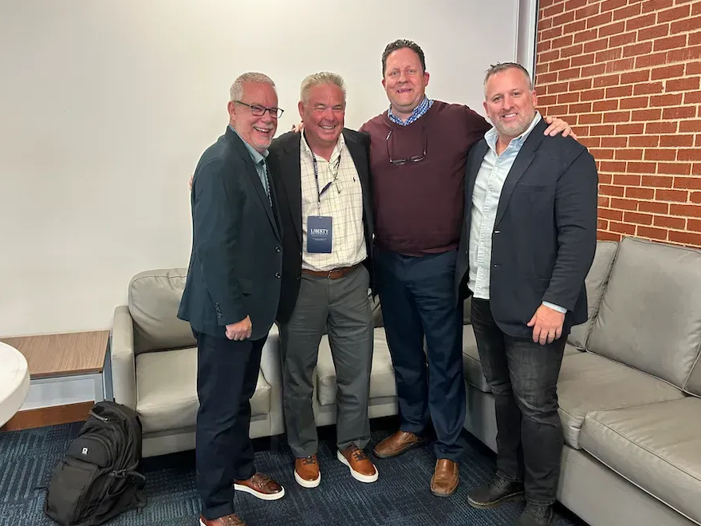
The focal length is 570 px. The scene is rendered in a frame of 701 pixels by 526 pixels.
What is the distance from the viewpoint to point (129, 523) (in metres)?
2.26

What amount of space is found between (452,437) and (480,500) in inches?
10.9

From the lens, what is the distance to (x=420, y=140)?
7.61 ft

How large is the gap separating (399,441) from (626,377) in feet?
3.43

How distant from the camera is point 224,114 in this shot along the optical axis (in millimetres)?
3129

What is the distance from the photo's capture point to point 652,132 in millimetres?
2819

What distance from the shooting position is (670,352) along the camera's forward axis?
93.2 inches

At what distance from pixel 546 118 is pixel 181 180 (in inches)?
76.6

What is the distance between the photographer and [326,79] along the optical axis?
2.22 metres

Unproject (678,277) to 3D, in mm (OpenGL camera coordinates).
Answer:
(1382, -60, -2398)

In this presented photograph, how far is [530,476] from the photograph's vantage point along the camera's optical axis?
7.02ft

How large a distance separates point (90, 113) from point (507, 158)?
2.12 m

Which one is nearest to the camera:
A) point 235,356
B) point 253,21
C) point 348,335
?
point 235,356

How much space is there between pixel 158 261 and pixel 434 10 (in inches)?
86.4

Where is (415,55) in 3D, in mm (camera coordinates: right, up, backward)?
(259, 831, -2284)

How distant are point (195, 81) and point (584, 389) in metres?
2.43

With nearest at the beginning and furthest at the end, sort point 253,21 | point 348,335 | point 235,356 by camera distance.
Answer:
point 235,356 → point 348,335 → point 253,21

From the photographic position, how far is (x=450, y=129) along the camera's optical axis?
232 centimetres

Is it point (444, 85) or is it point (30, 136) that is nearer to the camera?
point (30, 136)

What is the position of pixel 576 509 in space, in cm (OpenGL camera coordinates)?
(85, -93, -215)

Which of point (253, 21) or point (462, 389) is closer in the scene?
point (462, 389)

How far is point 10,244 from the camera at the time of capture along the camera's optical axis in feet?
9.55

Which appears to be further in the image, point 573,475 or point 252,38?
point 252,38
